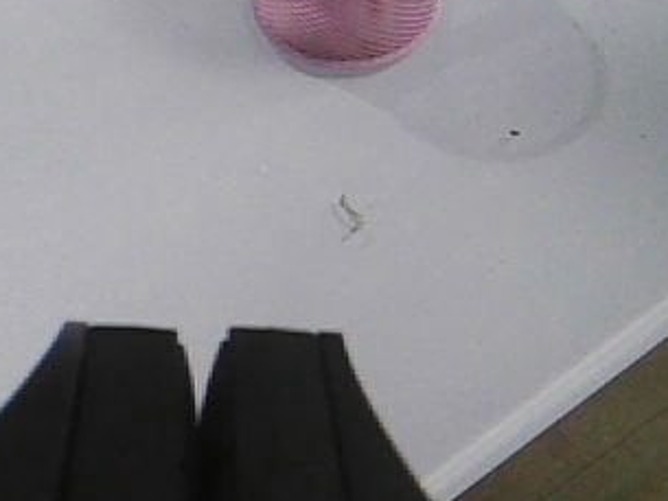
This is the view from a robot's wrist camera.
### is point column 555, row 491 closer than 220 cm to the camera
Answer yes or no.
yes

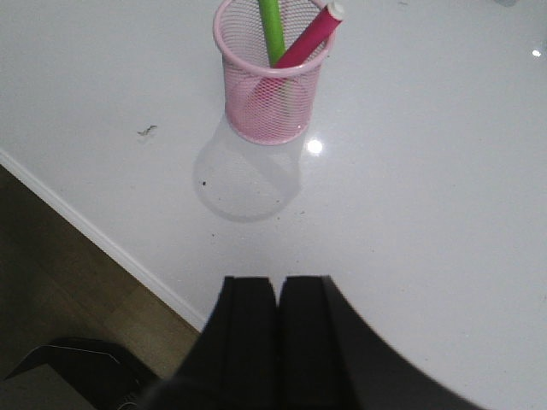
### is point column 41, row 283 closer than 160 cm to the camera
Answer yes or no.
yes

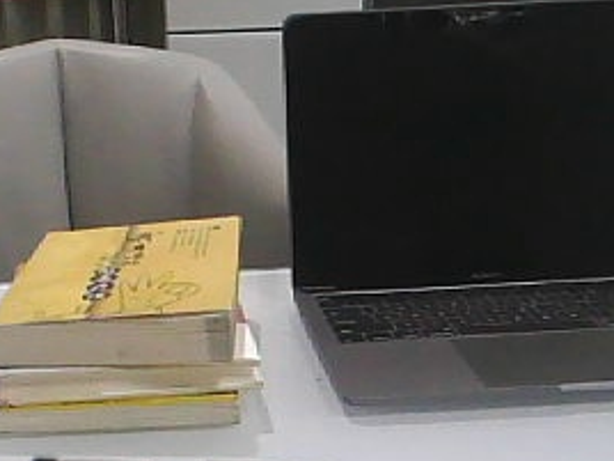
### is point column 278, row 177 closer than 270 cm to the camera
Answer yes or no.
yes

